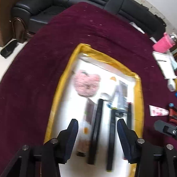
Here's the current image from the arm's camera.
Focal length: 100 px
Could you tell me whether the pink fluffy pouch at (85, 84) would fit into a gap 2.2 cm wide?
No
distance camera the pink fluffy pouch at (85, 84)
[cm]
18.8 cm
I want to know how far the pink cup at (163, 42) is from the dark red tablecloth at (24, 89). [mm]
663 mm
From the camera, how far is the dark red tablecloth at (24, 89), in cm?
15.7 cm
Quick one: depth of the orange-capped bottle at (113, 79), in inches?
9.6 in
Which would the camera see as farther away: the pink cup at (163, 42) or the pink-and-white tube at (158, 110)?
The pink cup
